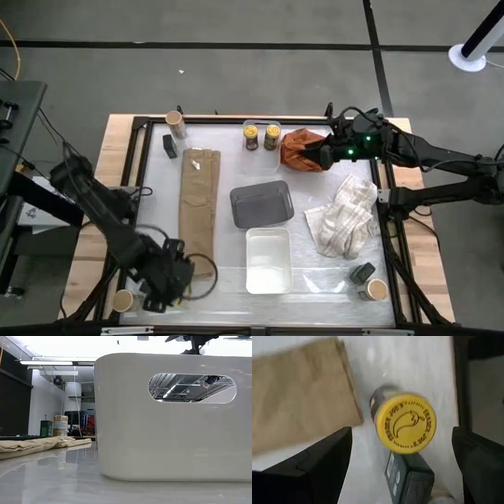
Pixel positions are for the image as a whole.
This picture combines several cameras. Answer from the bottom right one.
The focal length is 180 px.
How far is the yellow lid near <406, 423> from the end of the gripper fingers, in cm? 4.5 centimeters
How far is the dark tin near <409, 477> from the end of the gripper fingers, in cm? 9.9 centimeters
